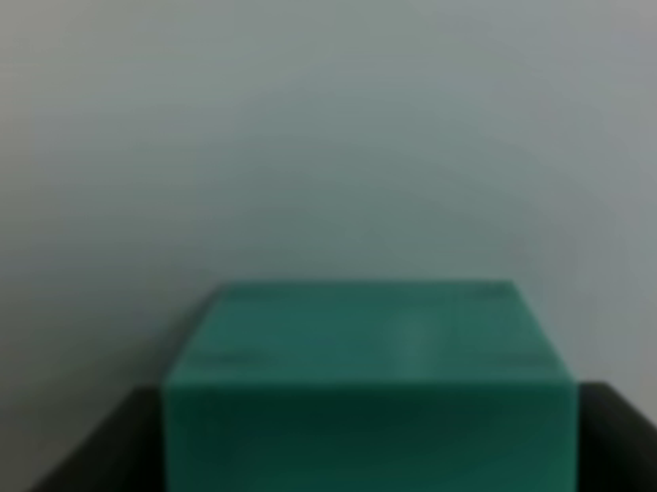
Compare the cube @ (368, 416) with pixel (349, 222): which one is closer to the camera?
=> the cube @ (368, 416)
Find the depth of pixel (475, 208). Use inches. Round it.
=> approx. 5 inches
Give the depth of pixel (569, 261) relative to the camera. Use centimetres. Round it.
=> approx. 14 centimetres
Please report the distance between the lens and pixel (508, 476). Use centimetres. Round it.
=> approx. 10 centimetres
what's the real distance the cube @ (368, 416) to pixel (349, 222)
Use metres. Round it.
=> approx. 0.04 metres
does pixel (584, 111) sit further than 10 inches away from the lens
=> no
